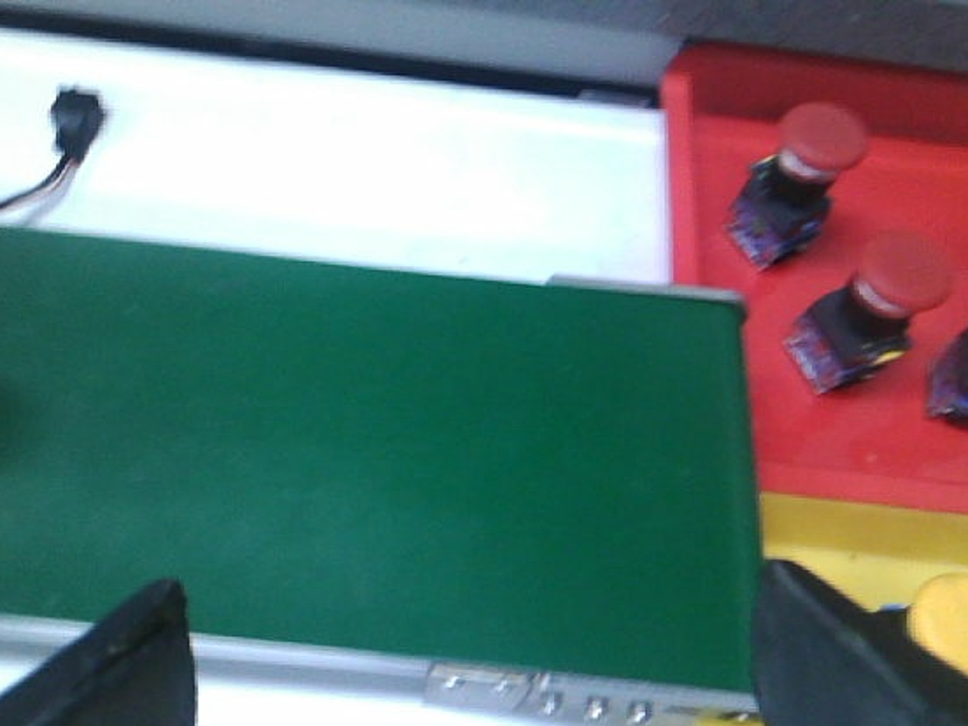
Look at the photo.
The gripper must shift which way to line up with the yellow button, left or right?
Pretty sure it's right.
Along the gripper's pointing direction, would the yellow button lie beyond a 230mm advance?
No.
